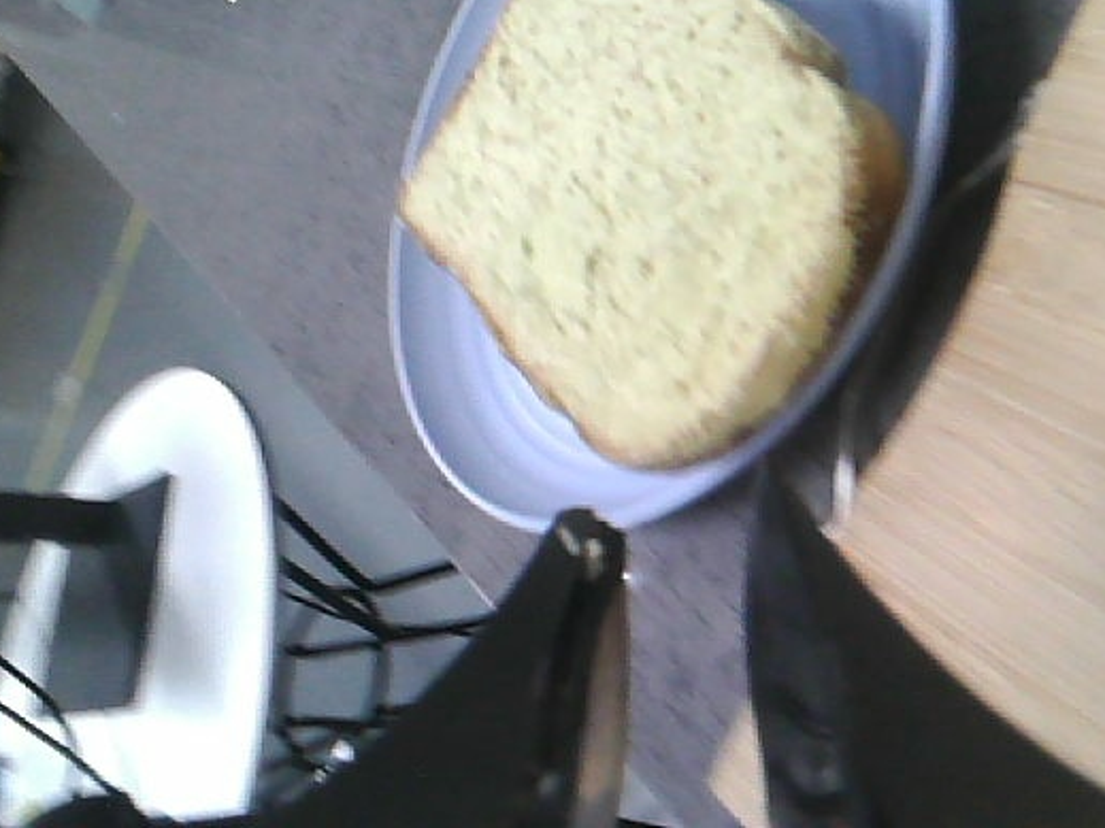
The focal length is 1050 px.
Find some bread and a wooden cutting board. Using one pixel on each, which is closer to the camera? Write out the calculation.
Bread: at (654, 184), depth ≈ 24.3 cm
Wooden cutting board: at (1103, 503), depth ≈ 19.1 cm
Comparison: 19.1 < 24.3
Closer: wooden cutting board
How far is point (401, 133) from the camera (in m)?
0.455
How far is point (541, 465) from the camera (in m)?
0.325
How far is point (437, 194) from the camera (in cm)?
29.7
